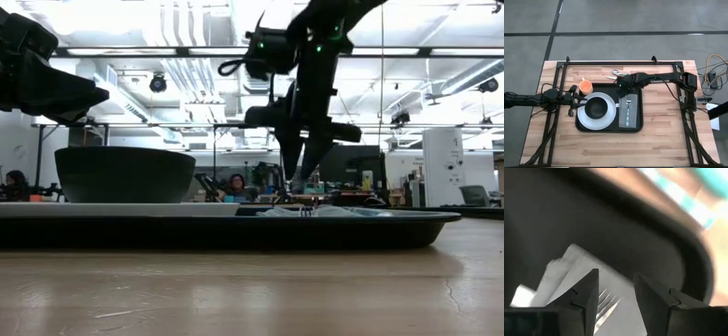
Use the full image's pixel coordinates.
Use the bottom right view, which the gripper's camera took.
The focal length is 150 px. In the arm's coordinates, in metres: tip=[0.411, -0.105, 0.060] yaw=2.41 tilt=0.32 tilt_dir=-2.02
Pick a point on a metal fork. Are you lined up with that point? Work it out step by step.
Metal fork: at (607, 301)
Going straight down, the gripper lands at: (619, 263)
Error right in the image ≈ -0.014 m
Error up in the image ≈ -0.042 m
Image right, in the arm's axes = (cos(yaw), sin(yaw)) = (cos(2.41), sin(2.41)) = (-0.744, 0.668)
Image up, in the arm's axes = (-sin(yaw), cos(yaw)) = (-0.668, -0.744)
Move = error right × image right + error up × image up = -0.014 × (-0.744, 0.668) + (-0.042) × (-0.668, -0.744) = (0.038, 0.022) m
Target = tip + move = (0.411, -0.105) + (0.038, 0.022) = (0.449, -0.083) m
Distance to move = √(0.038² + 0.022²) = 0.044 m
Lined up (within 0.02 m)? 0.044 ≥ 0.02, so no
